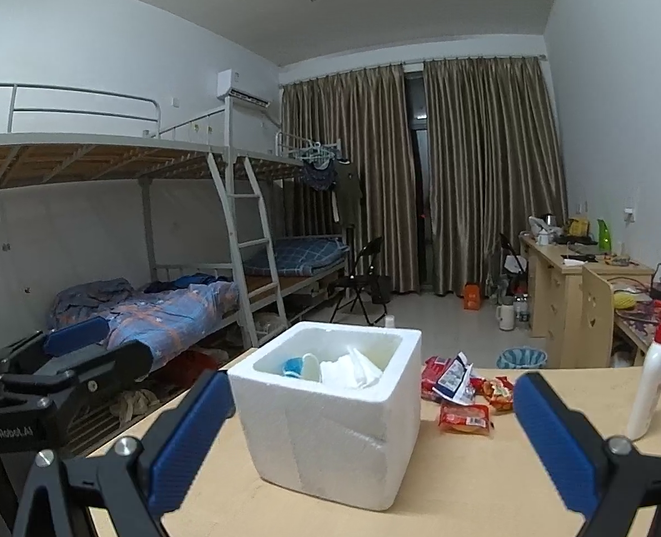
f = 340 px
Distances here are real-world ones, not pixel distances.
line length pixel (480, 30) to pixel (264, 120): 2.85 meters.
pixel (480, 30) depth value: 2.95 meters.
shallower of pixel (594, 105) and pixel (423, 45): Pixel (594, 105).
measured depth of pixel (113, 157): 1.62 meters.
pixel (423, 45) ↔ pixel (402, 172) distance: 1.65 meters.
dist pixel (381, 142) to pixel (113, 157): 2.92 meters.
